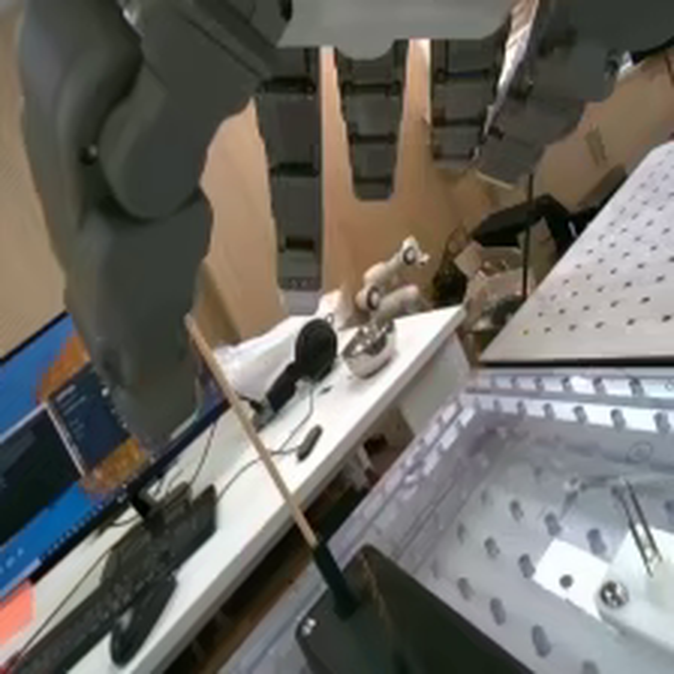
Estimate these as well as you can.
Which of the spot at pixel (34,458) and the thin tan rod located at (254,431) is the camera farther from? Looks like the spot at pixel (34,458).
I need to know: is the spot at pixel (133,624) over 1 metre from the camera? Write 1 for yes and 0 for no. 0
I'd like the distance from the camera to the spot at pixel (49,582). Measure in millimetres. Depth: 1083 millimetres.
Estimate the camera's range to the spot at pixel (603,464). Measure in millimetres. Depth: 235 millimetres.
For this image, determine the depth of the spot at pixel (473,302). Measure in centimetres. Roughly 228.5 centimetres.
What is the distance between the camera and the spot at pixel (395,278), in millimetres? Its depth is about 3110 millimetres.
